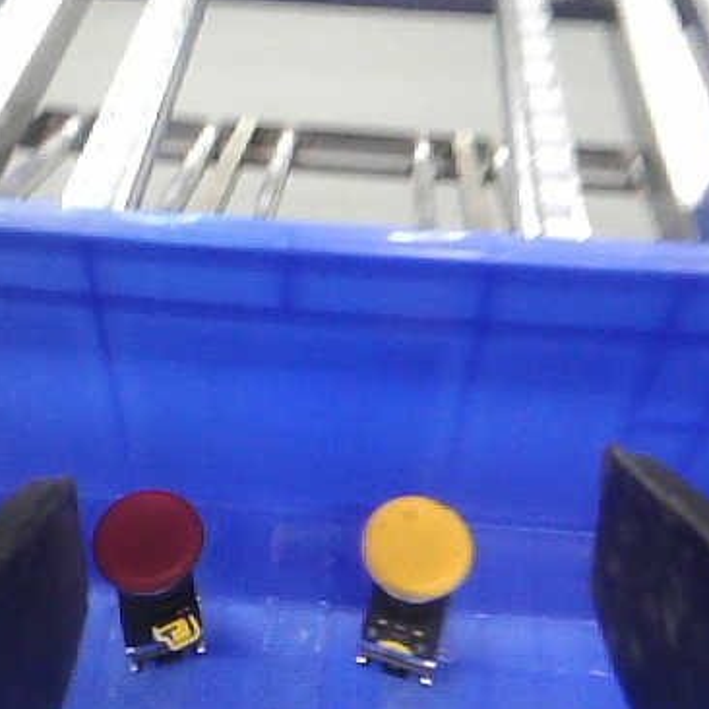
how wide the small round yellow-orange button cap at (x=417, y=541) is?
About 3.8 centimetres across.
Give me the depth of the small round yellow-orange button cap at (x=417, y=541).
That's 33.0 centimetres.
